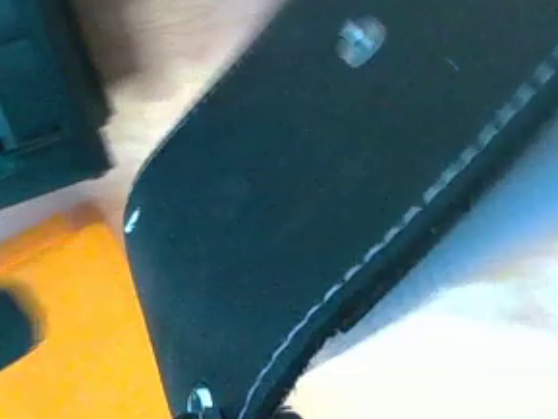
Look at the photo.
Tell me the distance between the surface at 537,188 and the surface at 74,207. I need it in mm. About 184 mm, straight-line.
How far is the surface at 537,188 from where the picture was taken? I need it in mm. Roughly 171 mm from the viewpoint.
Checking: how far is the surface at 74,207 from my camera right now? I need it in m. The depth is 0.293 m.
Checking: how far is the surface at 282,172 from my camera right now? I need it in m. 0.124 m.
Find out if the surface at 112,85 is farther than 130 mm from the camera Yes
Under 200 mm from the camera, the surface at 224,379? Yes
